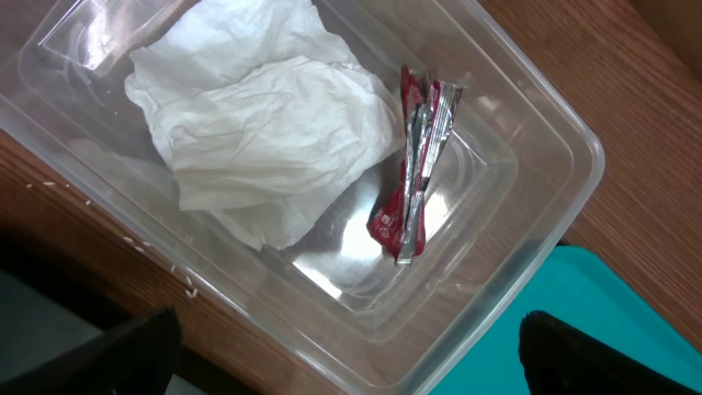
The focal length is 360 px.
Gripper yanks the creased red-and-silver wrapper sideways, camera view: which way does it go, left or right? left
To place a caption next to the creased red-and-silver wrapper inside the gap between the creased red-and-silver wrapper and the gripper, should it sit to the left or right of the creased red-and-silver wrapper? left
